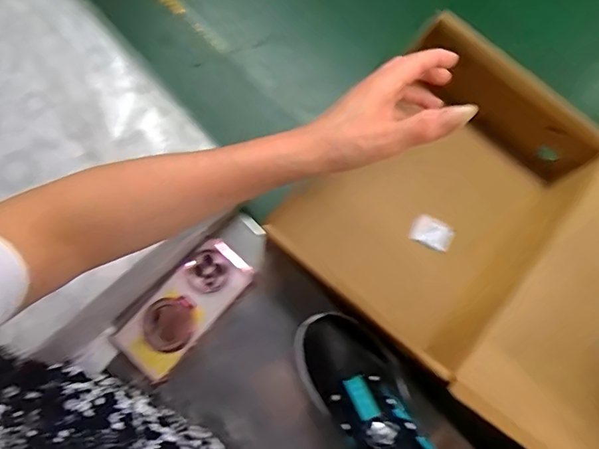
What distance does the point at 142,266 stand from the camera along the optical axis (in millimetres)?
527

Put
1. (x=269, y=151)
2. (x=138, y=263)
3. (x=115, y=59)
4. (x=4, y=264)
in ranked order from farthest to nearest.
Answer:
1. (x=115, y=59)
2. (x=138, y=263)
3. (x=269, y=151)
4. (x=4, y=264)

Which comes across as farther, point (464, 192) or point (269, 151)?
point (464, 192)

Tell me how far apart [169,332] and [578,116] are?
528 millimetres

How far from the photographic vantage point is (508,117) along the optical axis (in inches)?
23.84

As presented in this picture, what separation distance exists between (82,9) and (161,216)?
0.375m

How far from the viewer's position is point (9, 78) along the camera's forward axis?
0.580 metres

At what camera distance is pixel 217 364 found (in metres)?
0.626

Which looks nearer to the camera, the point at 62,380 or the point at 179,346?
the point at 62,380

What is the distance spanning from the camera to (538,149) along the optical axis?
0.613 metres

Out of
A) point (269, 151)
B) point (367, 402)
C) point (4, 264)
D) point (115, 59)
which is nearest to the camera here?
point (4, 264)

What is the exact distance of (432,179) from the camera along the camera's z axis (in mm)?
648

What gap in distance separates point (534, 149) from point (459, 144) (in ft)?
0.292

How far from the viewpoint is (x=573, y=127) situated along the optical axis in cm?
57.8

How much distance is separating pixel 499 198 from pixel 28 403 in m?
0.561

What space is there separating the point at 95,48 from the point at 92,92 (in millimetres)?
53

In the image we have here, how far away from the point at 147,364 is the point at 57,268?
238 millimetres

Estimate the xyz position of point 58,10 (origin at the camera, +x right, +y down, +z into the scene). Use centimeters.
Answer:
(-29.1, -25.9, 60.3)

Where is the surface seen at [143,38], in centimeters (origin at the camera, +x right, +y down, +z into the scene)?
(-21.0, -25.0, 67.0)

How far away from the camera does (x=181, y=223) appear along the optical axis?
38.2 centimetres

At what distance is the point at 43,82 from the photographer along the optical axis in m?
0.583

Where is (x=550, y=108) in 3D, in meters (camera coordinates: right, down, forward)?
(0.294, -0.136, 0.585)
